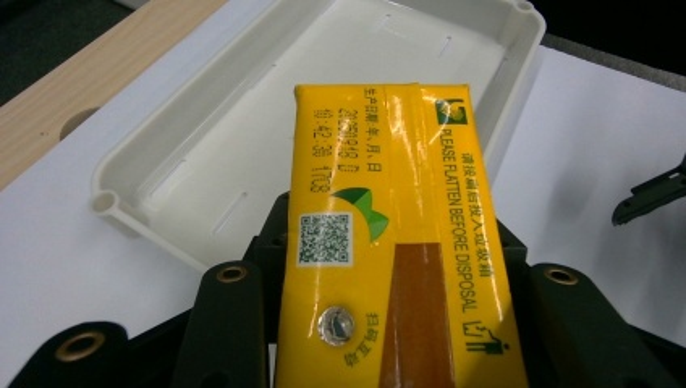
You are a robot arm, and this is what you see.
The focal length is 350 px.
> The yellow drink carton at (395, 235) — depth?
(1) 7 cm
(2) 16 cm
(1) 7 cm
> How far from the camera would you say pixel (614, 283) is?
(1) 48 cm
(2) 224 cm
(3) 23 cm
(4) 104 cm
(3) 23 cm
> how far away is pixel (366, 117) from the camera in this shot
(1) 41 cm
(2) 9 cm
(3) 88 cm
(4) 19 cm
(2) 9 cm
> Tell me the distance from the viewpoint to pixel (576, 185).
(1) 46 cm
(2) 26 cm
(2) 26 cm
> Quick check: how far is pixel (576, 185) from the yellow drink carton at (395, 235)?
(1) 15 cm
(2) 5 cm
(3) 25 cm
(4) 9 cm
(3) 25 cm
